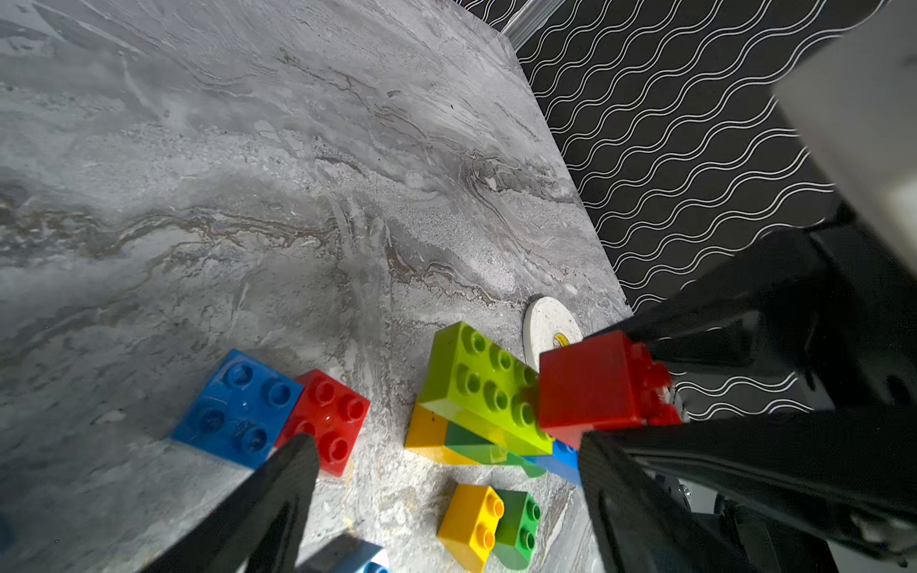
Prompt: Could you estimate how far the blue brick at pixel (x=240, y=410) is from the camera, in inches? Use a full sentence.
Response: The blue brick at pixel (x=240, y=410) sits 4.7 inches from the camera.

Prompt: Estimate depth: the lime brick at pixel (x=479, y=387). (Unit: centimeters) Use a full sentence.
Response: The distance between the lens and the lime brick at pixel (x=479, y=387) is 13.1 centimeters.

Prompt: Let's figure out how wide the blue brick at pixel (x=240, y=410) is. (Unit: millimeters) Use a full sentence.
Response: A gripper closing on the blue brick at pixel (x=240, y=410) needs an opening of about 31 millimeters.

